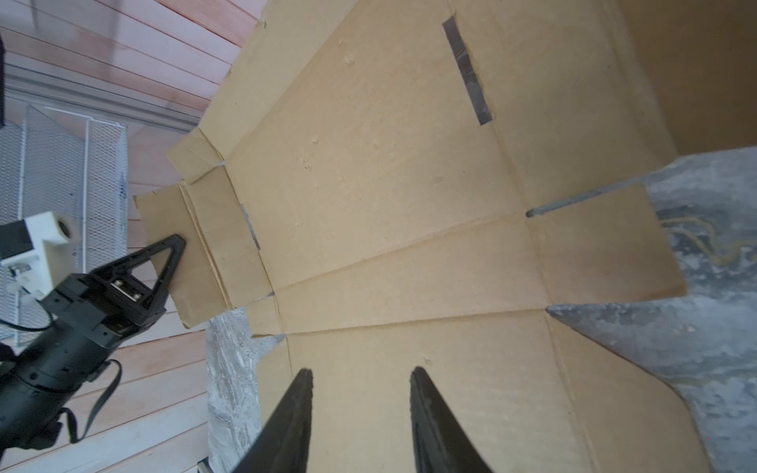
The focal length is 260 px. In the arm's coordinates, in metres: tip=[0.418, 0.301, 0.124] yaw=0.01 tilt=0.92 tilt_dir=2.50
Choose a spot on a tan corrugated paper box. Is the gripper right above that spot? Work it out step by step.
Tan corrugated paper box: at (340, 156)
Going straight down, the gripper lands at: (477, 320)
Gap right in the image ≈ -0.100 m
Gap up in the image ≈ 0.114 m
Image right, in the arm's axes = (cos(yaw), sin(yaw)) = (cos(0.01), sin(0.01)) = (1.000, 0.010)
Image up, in the arm's axes = (-sin(yaw), cos(yaw)) = (-0.010, 1.000)
Move = gap right * image right + gap up * image up = -0.100 * (1.000, 0.010) + 0.114 * (-0.010, 1.000) = (-0.101, 0.113) m
Target = tip + move = (0.418, 0.301) + (-0.101, 0.113) = (0.317, 0.414) m
Length of the move = sqrt((-0.101)^2 + 0.113^2) = 0.152 m
Lined up (within 0.02 m)? 0.152 >= 0.02, so no
